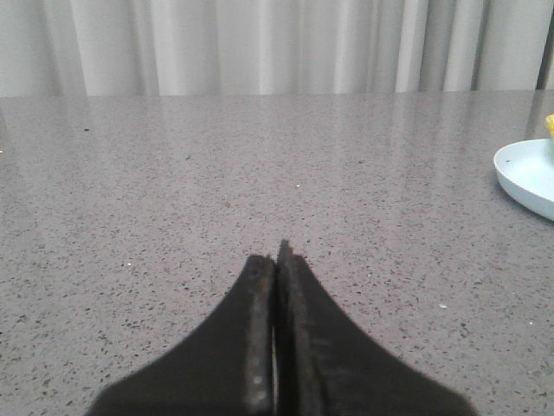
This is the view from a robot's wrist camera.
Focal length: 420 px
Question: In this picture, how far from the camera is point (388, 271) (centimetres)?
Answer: Approximately 26.4 cm

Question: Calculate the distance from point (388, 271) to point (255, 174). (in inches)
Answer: Approximately 7.3 in

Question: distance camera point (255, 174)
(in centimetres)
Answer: Approximately 41.1 cm

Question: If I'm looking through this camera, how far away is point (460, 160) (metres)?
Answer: Approximately 0.436 m

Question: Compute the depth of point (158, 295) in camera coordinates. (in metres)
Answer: Approximately 0.247 m

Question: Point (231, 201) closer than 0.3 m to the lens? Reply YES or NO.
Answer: NO

